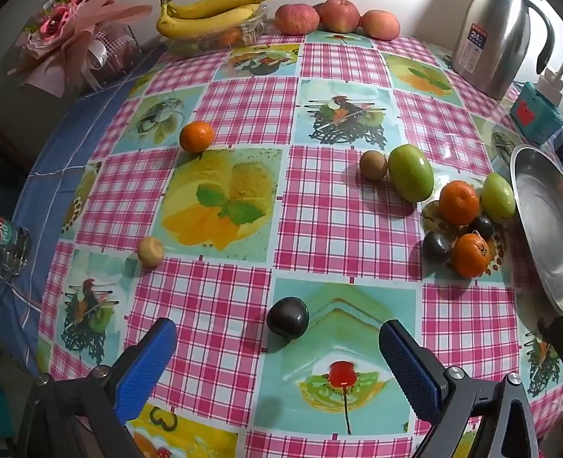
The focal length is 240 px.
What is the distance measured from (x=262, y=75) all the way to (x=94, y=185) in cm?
26.7

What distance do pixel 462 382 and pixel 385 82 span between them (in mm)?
339

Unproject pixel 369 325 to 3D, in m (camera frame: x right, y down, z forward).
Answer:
(0.066, 0.071, 0.162)

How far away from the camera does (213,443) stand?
12.6 centimetres

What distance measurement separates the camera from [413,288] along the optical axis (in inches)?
6.69

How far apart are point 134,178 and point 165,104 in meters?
0.129

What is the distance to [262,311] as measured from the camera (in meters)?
0.173

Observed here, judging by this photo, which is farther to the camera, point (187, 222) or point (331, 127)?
point (331, 127)

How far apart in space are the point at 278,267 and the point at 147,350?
0.123 m

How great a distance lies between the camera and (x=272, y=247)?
19.3 cm

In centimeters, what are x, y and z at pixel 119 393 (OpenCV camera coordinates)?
(-5.0, 4.9, 4.9)

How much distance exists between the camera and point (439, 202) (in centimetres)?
18.7

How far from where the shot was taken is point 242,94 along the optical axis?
0.271 metres

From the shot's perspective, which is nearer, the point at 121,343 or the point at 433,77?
the point at 121,343

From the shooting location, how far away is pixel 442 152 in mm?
218

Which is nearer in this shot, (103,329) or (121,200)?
(103,329)

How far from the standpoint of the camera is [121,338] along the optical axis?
168mm
